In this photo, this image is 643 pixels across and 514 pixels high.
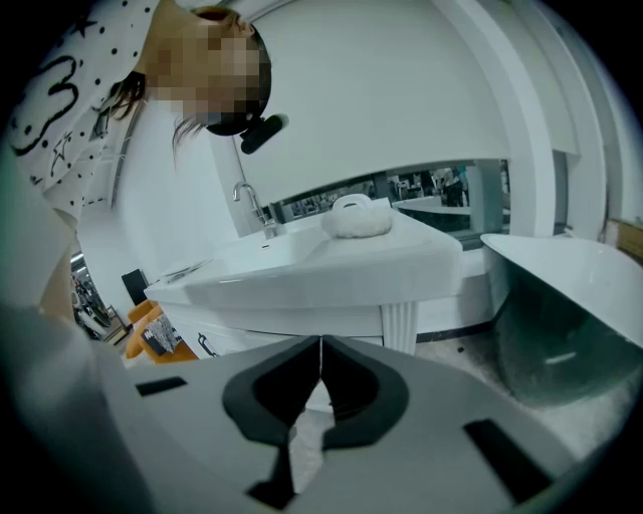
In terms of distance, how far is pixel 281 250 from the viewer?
58.4 centimetres

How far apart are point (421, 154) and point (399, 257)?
75.4 cm

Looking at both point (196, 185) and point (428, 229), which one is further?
point (196, 185)

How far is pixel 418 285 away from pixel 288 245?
20.33 inches

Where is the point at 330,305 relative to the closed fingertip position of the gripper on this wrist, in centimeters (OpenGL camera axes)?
(1.3, 0.7, -4.3)

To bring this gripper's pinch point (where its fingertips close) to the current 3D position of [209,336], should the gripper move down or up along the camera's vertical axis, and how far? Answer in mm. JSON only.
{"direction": "down", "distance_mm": 189}

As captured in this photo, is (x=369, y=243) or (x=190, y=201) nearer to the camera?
(x=369, y=243)

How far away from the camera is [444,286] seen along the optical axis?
0.110 meters

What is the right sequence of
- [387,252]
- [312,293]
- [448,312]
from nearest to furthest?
[387,252] < [312,293] < [448,312]

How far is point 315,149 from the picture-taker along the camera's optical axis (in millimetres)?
654

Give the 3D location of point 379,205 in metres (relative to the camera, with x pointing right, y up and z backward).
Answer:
(0.204, 0.202, -0.523)

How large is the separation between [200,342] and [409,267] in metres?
0.683

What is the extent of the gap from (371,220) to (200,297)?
0.354 metres

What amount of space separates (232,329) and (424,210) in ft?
5.024

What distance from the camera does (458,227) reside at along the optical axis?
1.073 metres

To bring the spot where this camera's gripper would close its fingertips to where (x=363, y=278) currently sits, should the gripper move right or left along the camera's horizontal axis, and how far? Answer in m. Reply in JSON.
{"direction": "right", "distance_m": 0.041}

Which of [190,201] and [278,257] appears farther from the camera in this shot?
[190,201]

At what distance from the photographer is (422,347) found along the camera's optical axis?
2.439 ft

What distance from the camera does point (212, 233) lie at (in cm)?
82.5

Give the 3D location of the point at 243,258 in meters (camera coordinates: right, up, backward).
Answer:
(-0.371, 0.008, -0.657)

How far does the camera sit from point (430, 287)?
0.114 m

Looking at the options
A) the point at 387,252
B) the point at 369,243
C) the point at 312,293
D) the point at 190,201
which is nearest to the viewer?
the point at 387,252

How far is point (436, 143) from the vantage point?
0.497m

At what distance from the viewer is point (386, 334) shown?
0.619 feet

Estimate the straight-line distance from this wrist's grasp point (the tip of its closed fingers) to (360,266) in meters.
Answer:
0.064

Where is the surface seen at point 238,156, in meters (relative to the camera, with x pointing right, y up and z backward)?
(-0.525, 0.645, -0.759)

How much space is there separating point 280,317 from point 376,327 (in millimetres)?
144
